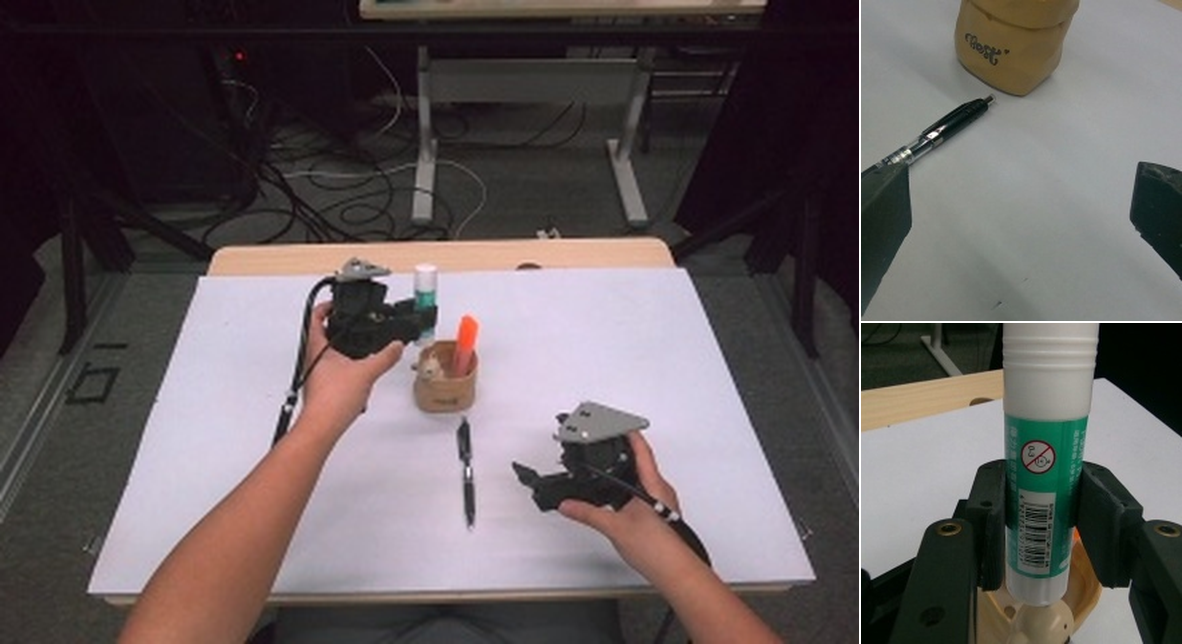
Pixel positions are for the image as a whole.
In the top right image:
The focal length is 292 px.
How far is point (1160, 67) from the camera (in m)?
0.267
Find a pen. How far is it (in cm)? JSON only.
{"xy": [932, 136], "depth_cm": 18.5}
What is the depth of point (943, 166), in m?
0.183
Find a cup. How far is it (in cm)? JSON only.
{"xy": [1015, 40], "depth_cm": 18.6}
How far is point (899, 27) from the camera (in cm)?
26.4
